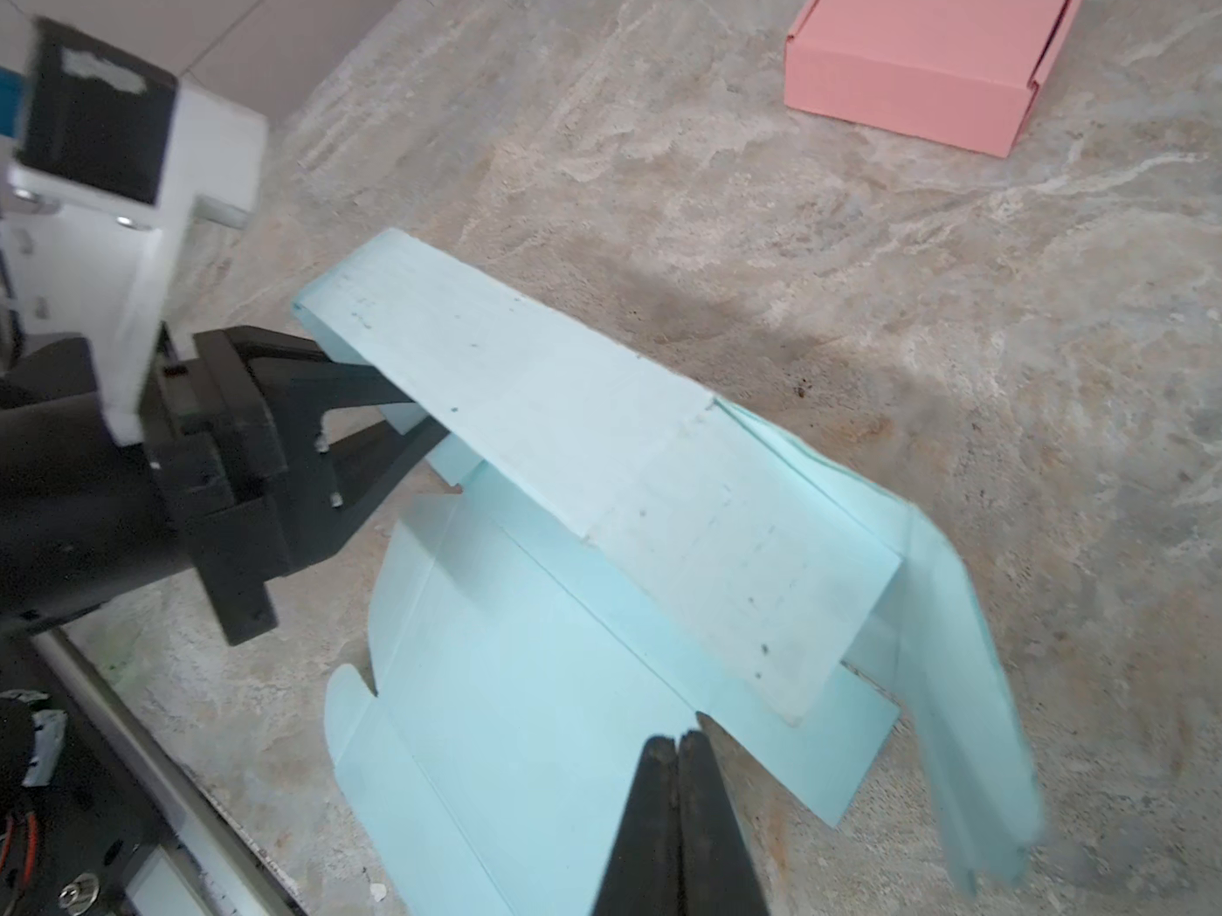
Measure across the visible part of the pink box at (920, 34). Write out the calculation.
Real span ≈ 15.5 cm
Opposite edges: (804, 7), (1052, 65)
Span in the image = √((1052 − 804)² + (65 − 7)²) = 255 px
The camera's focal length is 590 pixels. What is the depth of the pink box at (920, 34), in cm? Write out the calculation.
Distance from the camera = focal length × real span ÷ span in the image = 590 × 15.5 ÷ 255 = 35.9 cm
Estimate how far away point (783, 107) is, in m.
0.417
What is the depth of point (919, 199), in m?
0.363
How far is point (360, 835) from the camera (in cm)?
27.8
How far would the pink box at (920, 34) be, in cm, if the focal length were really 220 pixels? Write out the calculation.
Distance from the camera = focal length × real span ÷ span in the image = 220 × 15.5 ÷ 255 = 13.4 cm
